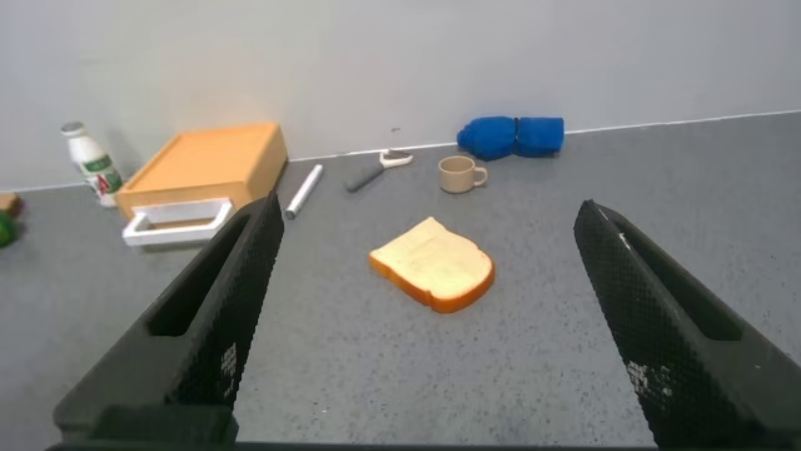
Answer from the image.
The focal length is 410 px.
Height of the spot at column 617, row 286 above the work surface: 26 cm
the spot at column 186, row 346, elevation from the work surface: 29 cm
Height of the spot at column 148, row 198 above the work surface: 7 cm
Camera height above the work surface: 34 cm
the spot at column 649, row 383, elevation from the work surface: 26 cm
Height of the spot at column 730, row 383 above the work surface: 27 cm
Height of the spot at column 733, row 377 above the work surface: 27 cm
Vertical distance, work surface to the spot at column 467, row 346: 0 cm
